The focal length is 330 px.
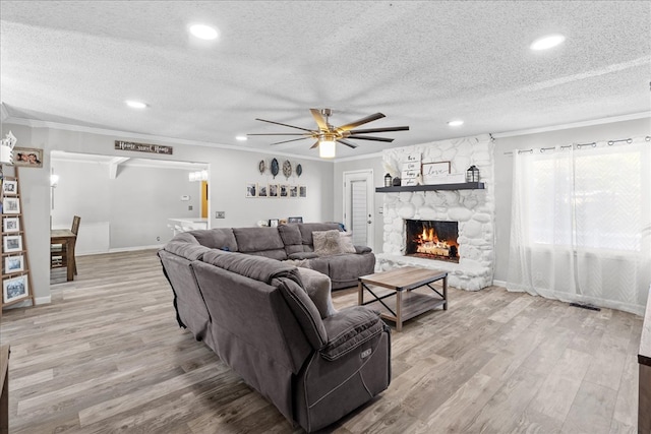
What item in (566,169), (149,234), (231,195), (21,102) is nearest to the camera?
(21,102)

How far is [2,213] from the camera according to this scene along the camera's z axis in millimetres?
3891

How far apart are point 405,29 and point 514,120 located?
2927 mm

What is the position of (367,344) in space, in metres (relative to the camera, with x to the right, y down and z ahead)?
(0.27, 0.80, 2.08)

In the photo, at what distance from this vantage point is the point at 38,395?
7.41 feet

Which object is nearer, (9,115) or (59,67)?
(59,67)

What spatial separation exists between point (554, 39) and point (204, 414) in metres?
3.26

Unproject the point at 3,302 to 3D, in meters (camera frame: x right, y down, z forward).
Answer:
(-3.75, 0.99, 3.85)

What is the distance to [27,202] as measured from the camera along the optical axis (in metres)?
4.20

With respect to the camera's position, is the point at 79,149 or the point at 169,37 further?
the point at 79,149

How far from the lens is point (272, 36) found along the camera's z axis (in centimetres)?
210

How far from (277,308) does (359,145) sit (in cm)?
472

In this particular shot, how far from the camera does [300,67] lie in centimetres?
258

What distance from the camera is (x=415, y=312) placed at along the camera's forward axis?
11.7 feet

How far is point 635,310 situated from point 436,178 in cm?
302

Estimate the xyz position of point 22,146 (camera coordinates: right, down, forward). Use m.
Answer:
(-3.77, -0.87, 4.12)

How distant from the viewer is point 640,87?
3.05m

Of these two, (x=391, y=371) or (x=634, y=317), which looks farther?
(x=634, y=317)

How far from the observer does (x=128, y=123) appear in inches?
173

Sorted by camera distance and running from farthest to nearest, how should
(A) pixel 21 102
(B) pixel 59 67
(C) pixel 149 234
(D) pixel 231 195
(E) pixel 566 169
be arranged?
1. (C) pixel 149 234
2. (D) pixel 231 195
3. (E) pixel 566 169
4. (A) pixel 21 102
5. (B) pixel 59 67

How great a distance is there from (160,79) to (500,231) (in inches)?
193

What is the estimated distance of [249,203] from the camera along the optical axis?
633 cm

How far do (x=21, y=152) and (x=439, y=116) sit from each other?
5.18m
